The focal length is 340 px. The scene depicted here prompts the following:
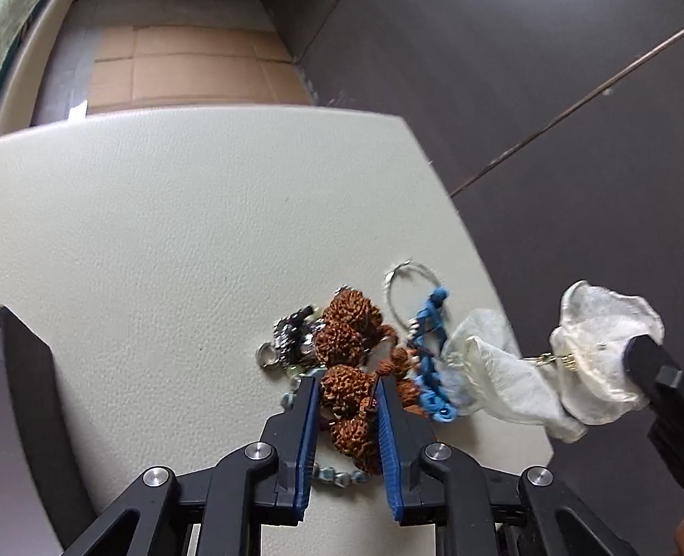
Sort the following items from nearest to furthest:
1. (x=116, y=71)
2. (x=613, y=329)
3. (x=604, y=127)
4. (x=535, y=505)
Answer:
1. (x=535, y=505)
2. (x=613, y=329)
3. (x=604, y=127)
4. (x=116, y=71)

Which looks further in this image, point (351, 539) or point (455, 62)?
point (455, 62)

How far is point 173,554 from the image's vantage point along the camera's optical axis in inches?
1.81

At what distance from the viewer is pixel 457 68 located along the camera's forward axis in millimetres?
579

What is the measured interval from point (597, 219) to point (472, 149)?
28.1cm

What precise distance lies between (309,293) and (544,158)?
1.743 ft

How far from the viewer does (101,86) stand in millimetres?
617

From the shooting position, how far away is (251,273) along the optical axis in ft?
0.567

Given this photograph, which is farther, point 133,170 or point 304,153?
point 304,153

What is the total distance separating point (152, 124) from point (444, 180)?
61.3 centimetres

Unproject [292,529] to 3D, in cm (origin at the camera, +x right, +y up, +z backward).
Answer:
(-2.4, -11.9, -12.8)

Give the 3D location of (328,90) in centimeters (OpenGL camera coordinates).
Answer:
(-4.3, 56.6, -90.6)

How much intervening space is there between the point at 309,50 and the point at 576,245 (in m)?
0.979

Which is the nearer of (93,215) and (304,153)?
(93,215)

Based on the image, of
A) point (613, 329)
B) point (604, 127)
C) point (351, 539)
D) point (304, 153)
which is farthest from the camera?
point (604, 127)

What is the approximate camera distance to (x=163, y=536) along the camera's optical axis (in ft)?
0.151

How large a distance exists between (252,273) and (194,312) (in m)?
0.038

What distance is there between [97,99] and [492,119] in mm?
916

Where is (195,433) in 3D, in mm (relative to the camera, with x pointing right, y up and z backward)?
(-65, -68, -128)

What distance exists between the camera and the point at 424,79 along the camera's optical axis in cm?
64.8

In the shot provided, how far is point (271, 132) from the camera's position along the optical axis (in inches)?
8.61

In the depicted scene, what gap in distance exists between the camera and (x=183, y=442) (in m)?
0.124

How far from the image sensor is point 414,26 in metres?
0.621
